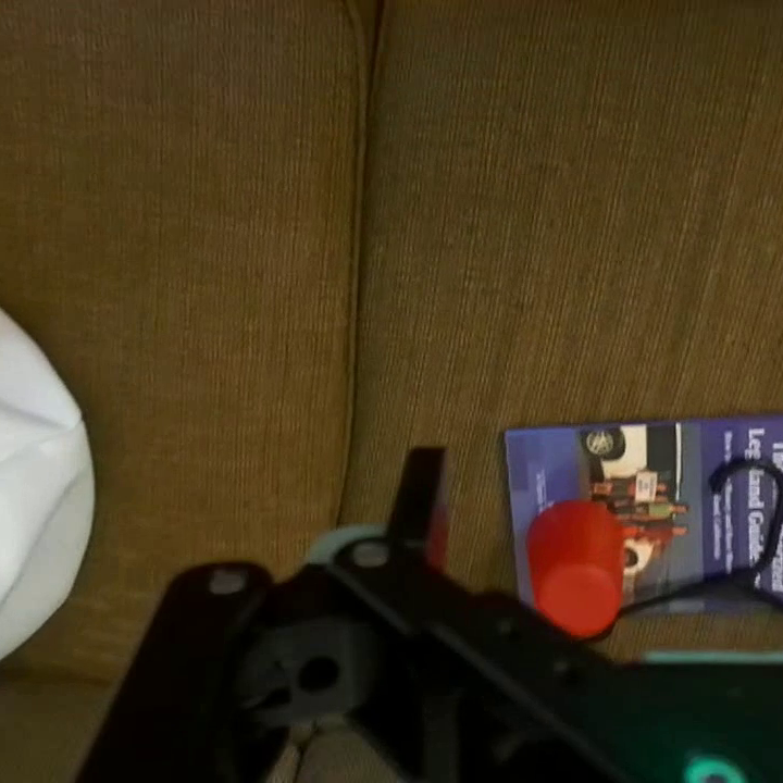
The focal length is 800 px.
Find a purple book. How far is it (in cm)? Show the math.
Pixel: (634, 465)
Endpoints: (663, 422), (663, 593)
Size in pixels = 593 - 422 = 171 px
Actual size ≈ 13.5 cm
Depth = focal length · actual size / size in pixels = 800 · 13.5 / 171 = 63.2 cm
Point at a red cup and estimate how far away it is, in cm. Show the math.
Pixel: (575, 531)
Endpoints: (530, 568), (621, 568)
Size in pixels = 621 - 530 = 91 px
Actual size ≈ 6.4 cm
Depth = focal length · actual size / size in pixels = 800 · 6.4 / 91 = 56.3 cm
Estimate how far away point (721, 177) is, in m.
0.55
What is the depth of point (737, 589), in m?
0.61
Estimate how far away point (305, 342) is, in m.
0.59
